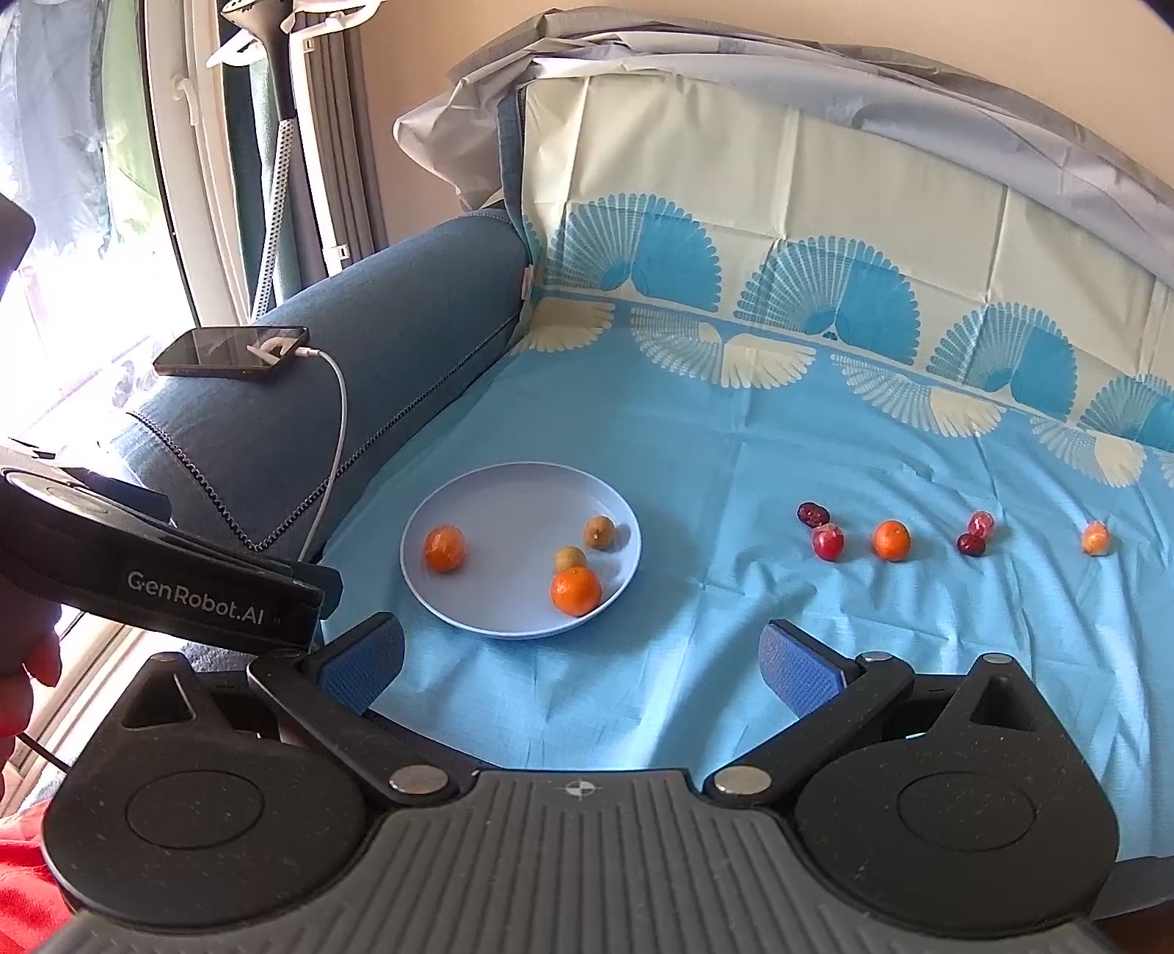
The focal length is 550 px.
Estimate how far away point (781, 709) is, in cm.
35.0
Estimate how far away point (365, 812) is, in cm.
5.1
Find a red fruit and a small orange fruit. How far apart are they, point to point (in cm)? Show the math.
Red fruit: pixel (825, 538), depth ≈ 45.5 cm
Small orange fruit: pixel (577, 591), depth ≈ 40.6 cm
Offset across the image ≈ 22.3 cm
Depth offset = 45.5 - 40.6 = 4.9 cm
Straight-line distance = √(offset across the image² + depth offset²) = √(22.3² + 4.9²) = 22.8 cm
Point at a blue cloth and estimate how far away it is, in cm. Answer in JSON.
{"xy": [658, 680], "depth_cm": 37.3}
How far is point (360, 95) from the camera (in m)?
0.882
